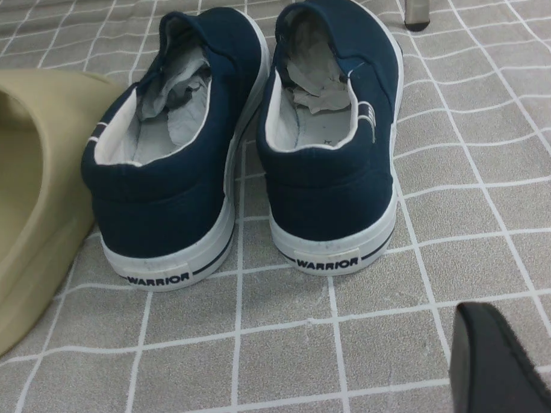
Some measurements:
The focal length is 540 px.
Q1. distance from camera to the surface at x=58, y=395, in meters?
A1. Roughly 0.264 m from the viewpoint.

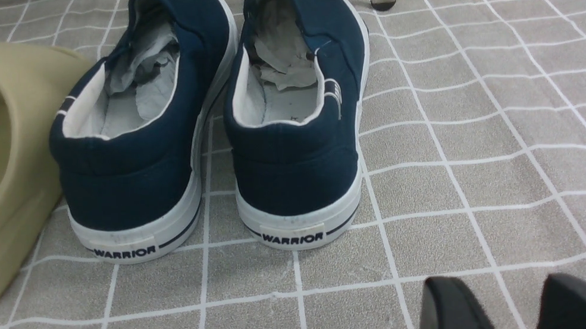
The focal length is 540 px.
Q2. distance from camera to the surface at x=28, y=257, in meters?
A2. Roughly 0.302 m from the viewpoint.

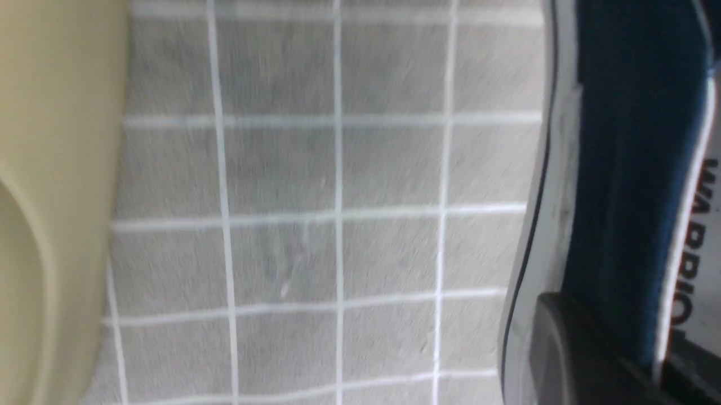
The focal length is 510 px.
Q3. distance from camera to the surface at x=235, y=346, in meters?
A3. Roughly 0.232 m from the viewpoint.

